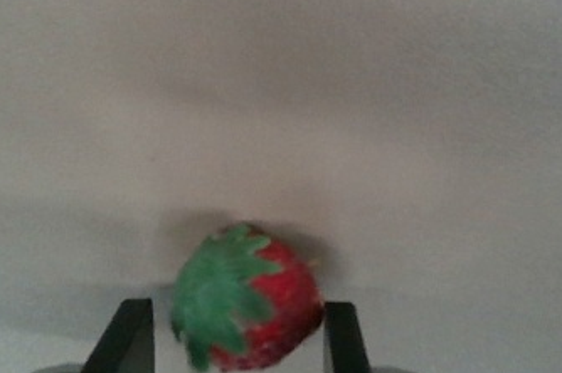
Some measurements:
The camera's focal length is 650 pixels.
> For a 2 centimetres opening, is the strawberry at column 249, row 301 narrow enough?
No.
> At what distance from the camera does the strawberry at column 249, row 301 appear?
~140 millimetres.
